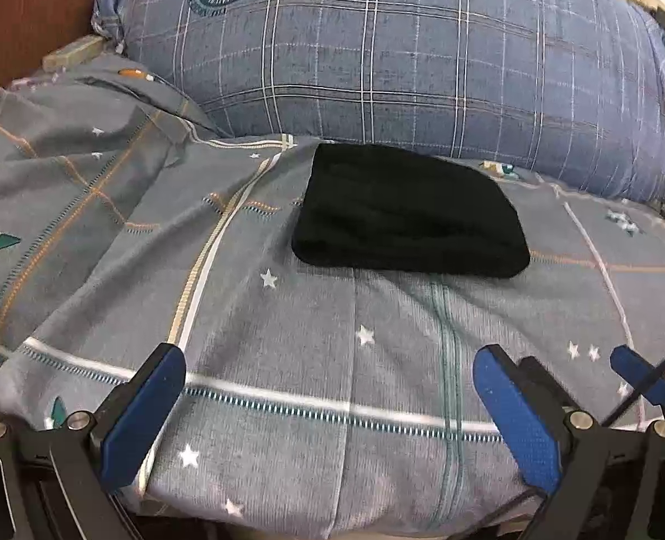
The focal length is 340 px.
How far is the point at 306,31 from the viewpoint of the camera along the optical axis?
0.45 meters

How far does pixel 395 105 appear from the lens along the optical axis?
0.51m

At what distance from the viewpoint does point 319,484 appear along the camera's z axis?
0.667ft

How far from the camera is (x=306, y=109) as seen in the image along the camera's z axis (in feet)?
1.70

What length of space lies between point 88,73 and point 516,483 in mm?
734

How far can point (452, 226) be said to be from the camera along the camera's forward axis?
293mm

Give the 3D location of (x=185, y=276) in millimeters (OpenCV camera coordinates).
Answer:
(-138, 8, 300)

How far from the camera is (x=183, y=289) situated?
0.953 ft

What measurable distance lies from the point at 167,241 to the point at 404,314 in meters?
0.24

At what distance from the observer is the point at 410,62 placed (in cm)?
47.2

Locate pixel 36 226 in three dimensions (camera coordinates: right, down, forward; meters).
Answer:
(-0.287, -0.035, 0.237)

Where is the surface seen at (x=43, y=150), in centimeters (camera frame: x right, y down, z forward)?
(-32.3, -12.6, 26.1)

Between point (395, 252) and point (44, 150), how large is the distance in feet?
1.29

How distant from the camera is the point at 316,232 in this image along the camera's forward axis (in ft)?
0.98

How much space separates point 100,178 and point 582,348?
21.96 inches

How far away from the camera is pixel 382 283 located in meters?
0.30

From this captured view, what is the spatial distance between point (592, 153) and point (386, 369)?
0.63m

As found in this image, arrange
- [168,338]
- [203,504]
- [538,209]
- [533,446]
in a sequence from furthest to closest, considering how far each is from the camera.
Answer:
1. [538,209]
2. [168,338]
3. [203,504]
4. [533,446]

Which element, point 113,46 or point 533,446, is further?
point 113,46

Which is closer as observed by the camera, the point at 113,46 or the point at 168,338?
the point at 168,338

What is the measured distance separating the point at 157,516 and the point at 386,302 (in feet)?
0.91

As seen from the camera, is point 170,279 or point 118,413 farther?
point 170,279

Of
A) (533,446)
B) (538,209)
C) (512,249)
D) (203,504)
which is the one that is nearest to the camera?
(533,446)
